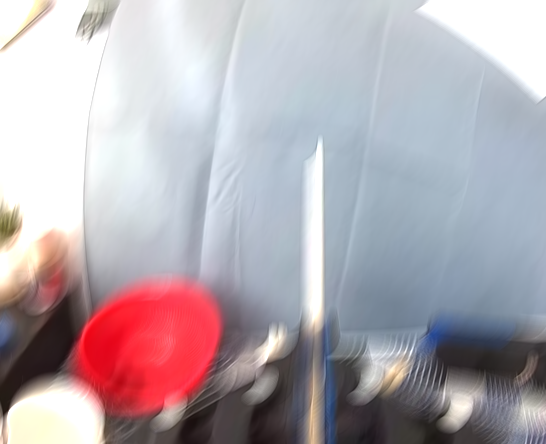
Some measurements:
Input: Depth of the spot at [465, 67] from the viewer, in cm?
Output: ~37.2 cm
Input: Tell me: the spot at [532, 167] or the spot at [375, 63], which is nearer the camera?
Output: the spot at [375, 63]
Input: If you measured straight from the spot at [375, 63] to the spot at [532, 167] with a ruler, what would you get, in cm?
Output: ~42.7 cm
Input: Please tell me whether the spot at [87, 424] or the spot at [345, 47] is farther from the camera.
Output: the spot at [345, 47]
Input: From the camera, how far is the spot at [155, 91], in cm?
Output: ~32.4 cm
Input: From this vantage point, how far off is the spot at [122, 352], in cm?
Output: ~31.7 cm
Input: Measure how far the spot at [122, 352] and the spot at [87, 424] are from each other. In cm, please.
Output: ~16.1 cm
